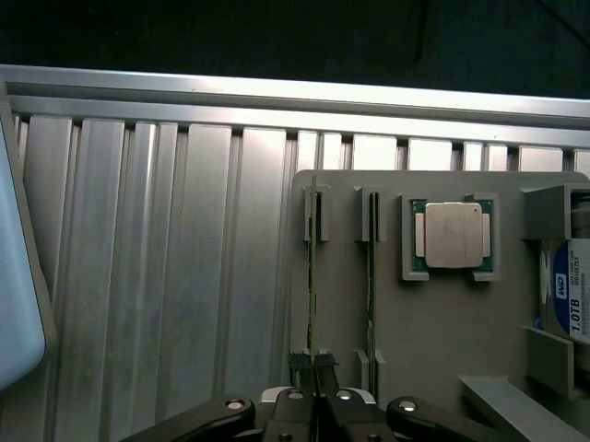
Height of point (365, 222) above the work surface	1.2 inches.
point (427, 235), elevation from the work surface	0.9 inches.
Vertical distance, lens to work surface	10.2 inches.
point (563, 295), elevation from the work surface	1.4 inches.
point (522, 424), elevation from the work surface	2.6 inches.
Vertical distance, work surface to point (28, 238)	1.2 inches.
